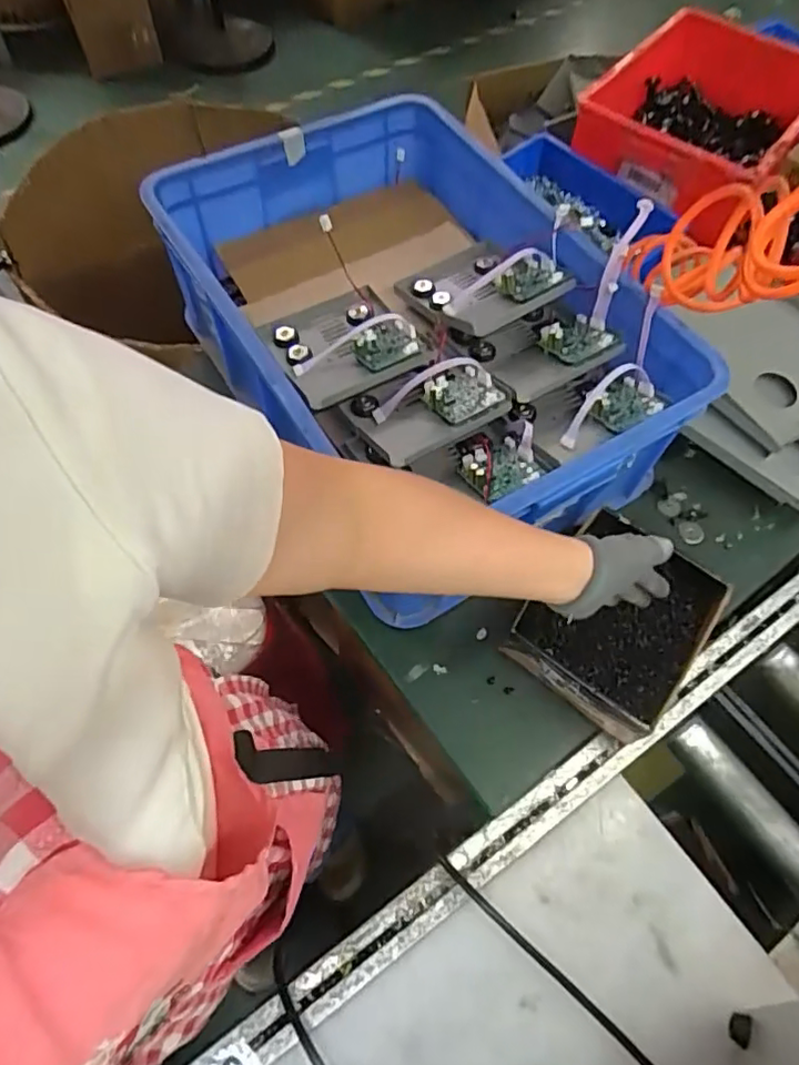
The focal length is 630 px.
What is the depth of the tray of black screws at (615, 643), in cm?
68.1
